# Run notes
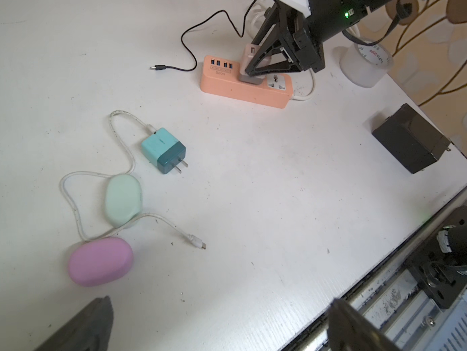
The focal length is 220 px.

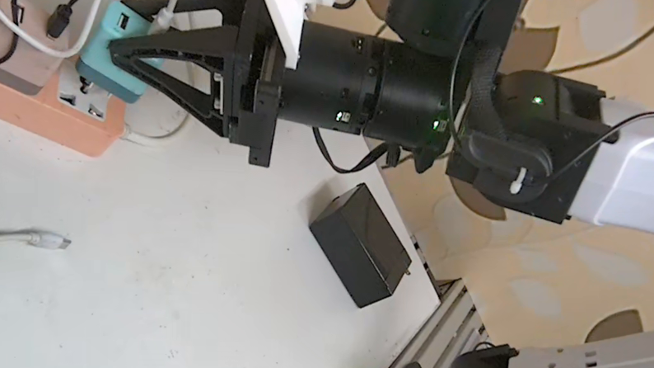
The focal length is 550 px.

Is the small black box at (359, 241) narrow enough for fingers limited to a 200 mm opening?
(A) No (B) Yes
B
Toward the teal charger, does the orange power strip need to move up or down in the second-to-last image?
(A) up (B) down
B
